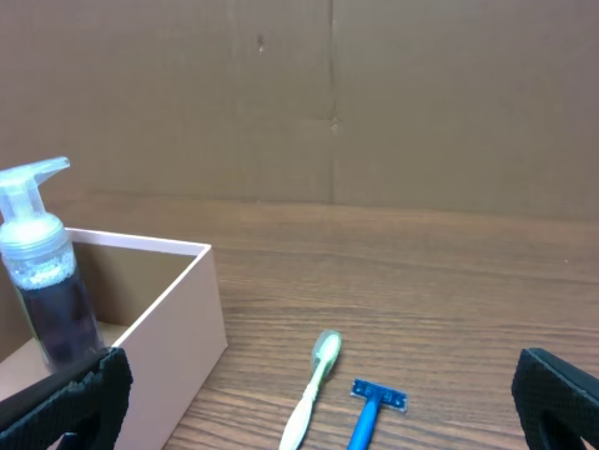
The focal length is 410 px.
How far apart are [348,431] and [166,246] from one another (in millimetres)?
198

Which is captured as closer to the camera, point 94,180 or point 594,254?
point 594,254

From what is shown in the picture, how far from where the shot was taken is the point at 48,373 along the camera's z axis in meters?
0.348

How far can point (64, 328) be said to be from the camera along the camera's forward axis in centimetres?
32.1

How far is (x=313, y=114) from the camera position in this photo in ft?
1.923

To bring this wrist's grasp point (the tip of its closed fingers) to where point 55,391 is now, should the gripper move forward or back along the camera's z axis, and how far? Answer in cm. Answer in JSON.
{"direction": "back", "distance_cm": 2.1}

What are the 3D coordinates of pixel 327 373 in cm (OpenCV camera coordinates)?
(2.3, 11.8, 32.3)

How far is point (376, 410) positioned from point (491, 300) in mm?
198

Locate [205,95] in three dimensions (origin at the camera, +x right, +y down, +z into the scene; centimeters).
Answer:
(-14.0, -19.3, 60.8)

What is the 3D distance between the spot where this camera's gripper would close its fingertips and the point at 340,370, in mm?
256

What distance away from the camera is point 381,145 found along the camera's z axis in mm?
584

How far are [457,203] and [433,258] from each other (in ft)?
0.506

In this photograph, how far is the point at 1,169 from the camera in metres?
0.757

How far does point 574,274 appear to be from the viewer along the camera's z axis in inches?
17.29

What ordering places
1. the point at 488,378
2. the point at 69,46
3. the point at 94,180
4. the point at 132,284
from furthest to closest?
1. the point at 94,180
2. the point at 69,46
3. the point at 132,284
4. the point at 488,378

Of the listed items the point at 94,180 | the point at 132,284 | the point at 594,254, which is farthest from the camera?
the point at 94,180

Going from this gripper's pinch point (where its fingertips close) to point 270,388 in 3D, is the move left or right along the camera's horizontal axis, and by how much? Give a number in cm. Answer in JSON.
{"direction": "left", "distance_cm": 2.7}

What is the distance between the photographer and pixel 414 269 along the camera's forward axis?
46.5 cm

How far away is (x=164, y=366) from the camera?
26.9 cm

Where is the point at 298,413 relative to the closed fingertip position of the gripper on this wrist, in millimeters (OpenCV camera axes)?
(-4, 98, 190)

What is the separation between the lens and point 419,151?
575mm

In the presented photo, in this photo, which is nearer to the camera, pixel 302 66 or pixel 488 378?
pixel 488 378

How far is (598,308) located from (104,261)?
46.9 centimetres

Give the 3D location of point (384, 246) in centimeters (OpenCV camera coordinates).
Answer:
(11.0, 2.8, 51.4)

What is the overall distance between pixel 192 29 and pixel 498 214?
0.513m

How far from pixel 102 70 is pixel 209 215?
0.274 m

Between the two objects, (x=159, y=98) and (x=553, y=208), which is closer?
(x=553, y=208)
